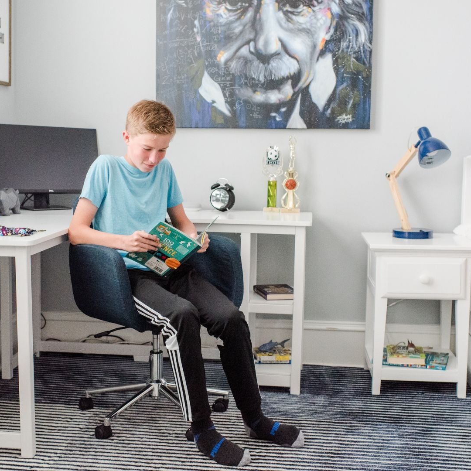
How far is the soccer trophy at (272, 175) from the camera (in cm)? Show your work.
Edge pixels: (272, 145), (272, 210)
True size: about 28.7 cm
Apparent size = 210 - 145 = 65 px
Focal length: about 650 px
Distance = focal length * true size / apparent size = 650 * 28.7 / 65 = 287.0 cm
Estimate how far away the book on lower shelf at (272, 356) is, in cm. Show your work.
Edge pixels: (254, 354), (291, 355)
True size: about 15.5 cm
Apparent size = sqrt((291 - 254)^2 + (355 - 354)^2) = 37 px
Distance = focal length * true size / apparent size = 650 * 15.5 / 37 = 272.3 cm
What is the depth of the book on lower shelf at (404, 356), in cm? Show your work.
Edge pixels: (384, 354), (425, 356)
True size: about 17.2 cm
Apparent size = sqrt((425 - 384)^2 + (356 - 354)^2) = 41 px
Distance = focal length * true size / apparent size = 650 * 17.2 / 41 = 272.7 cm
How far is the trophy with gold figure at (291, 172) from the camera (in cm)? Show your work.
Edge pixels: (290, 136), (290, 212)
True size: about 32.8 cm
Apparent size = 212 - 136 = 76 px
Distance = focal length * true size / apparent size = 650 * 32.8 / 76 = 280.5 cm
